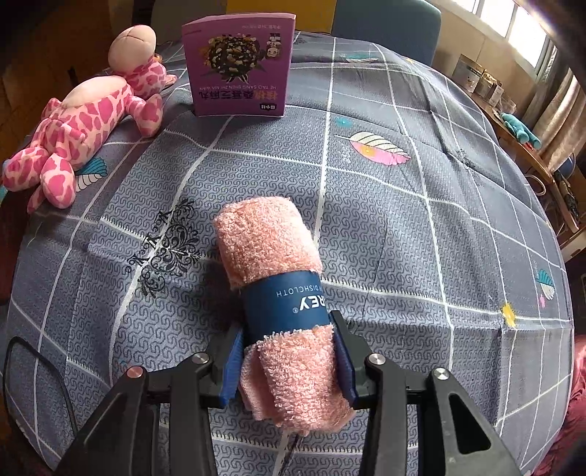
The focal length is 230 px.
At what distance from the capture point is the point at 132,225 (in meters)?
0.132

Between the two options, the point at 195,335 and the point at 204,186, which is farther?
the point at 204,186

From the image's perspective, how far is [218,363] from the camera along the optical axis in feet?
0.244

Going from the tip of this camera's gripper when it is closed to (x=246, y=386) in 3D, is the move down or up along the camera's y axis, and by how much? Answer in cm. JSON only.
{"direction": "down", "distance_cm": 2.2}

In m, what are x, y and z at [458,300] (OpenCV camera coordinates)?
(0.133, 0.035, 0.136)

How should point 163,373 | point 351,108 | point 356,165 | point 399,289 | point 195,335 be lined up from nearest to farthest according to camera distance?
point 163,373, point 195,335, point 399,289, point 356,165, point 351,108

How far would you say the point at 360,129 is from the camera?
0.215 metres

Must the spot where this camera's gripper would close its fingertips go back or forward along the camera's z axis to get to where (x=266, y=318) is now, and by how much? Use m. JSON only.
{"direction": "back", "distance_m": 0.035}

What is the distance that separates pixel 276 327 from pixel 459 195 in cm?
23.7

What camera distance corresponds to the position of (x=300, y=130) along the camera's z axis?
202 millimetres

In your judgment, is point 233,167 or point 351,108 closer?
point 233,167

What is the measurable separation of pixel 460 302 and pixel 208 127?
282mm

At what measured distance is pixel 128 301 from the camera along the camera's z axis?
0.105m

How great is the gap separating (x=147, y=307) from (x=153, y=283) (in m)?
0.015

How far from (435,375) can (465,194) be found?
0.228 meters

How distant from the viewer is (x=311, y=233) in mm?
152

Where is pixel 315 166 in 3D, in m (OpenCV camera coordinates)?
(0.023, -0.076, 0.181)

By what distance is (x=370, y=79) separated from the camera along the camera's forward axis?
286 mm

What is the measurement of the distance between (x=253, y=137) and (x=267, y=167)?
0.149 feet

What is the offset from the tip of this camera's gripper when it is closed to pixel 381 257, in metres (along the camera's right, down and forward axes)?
(0.064, -0.035, 0.018)

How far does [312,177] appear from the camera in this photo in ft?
0.574

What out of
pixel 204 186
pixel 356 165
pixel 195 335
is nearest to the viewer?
pixel 195 335

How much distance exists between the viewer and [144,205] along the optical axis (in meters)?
0.141

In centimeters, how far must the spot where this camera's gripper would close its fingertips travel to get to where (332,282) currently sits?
3.4

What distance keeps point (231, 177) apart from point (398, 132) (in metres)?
0.215

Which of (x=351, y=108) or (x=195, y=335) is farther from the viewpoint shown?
(x=351, y=108)

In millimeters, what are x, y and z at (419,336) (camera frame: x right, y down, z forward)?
(85, 52, 122)
